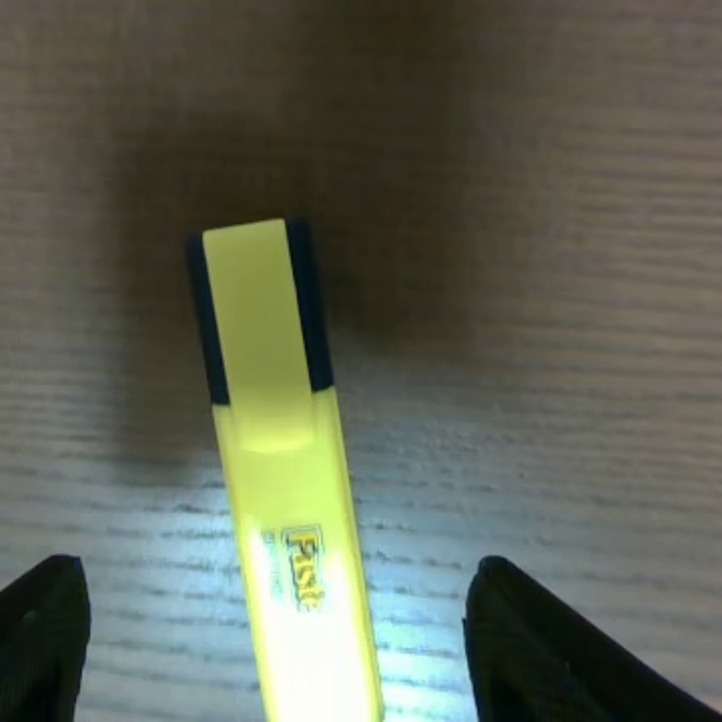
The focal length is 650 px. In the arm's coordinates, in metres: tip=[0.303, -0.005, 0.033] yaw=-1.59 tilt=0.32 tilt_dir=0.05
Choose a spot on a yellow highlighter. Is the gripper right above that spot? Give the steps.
Yellow highlighter: pixel (255, 283)
Where the gripper would land: (270, 517)
Error right in the picture ~ -0.003 m
Error up in the picture ~ 0.045 m
Picture right, in the arm's axes = (cos(yaw), sin(yaw)) = (cos(-1.59), sin(-1.59)) = (-0.019, -1.000)
Picture up, in the arm's axes = (-sin(yaw), cos(yaw)) = (1.000, -0.019)
Move = error right * picture right + error up * picture up = -0.003 * (-0.019, -1.000) + 0.045 * (1.000, -0.019) = (0.045, 0.002) m
Goal = tip + move = (0.303, -0.005) + (0.045, 0.002) = (0.348, -0.003) m
Distance to move = sqrt(0.045**2 + 0.002**2) = 0.045 m
Lined up (within 0.02 m)? 0.045 >= 0.02, so no
